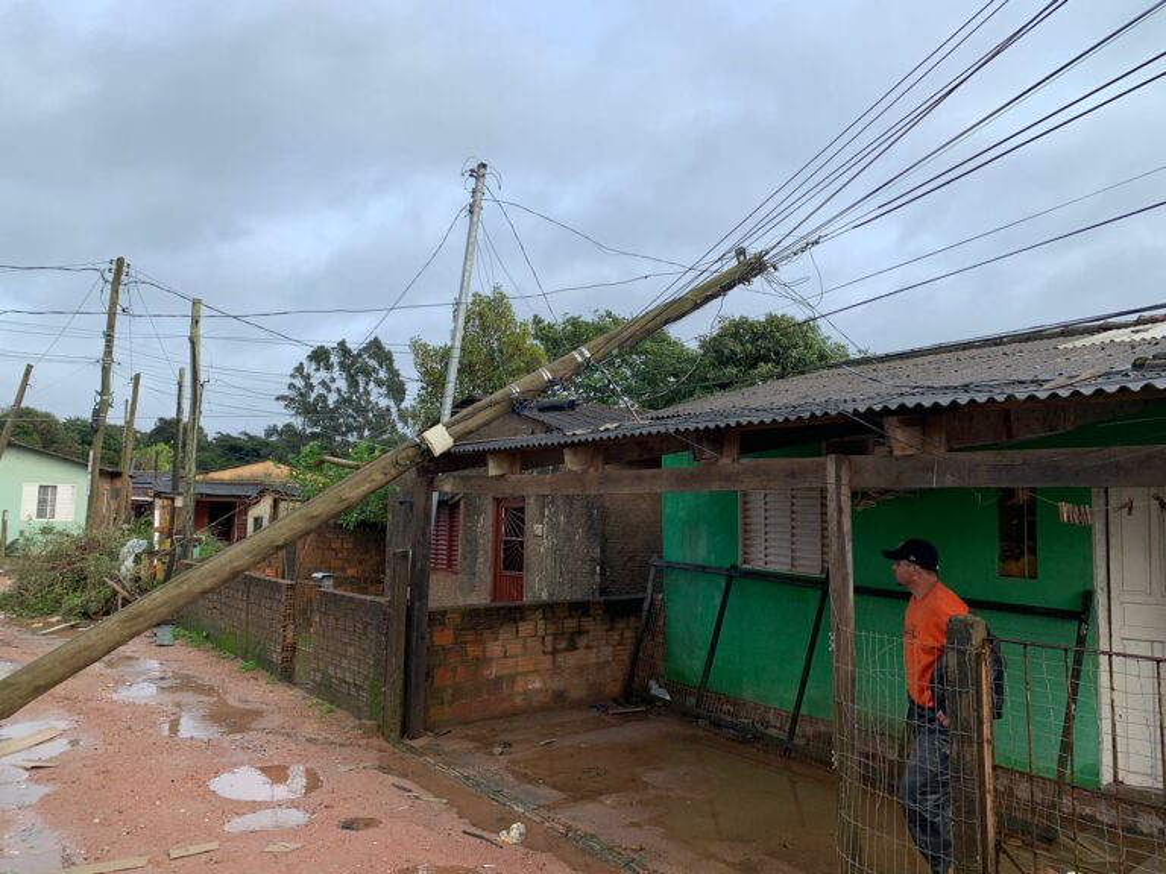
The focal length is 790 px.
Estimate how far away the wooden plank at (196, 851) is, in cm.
497.7
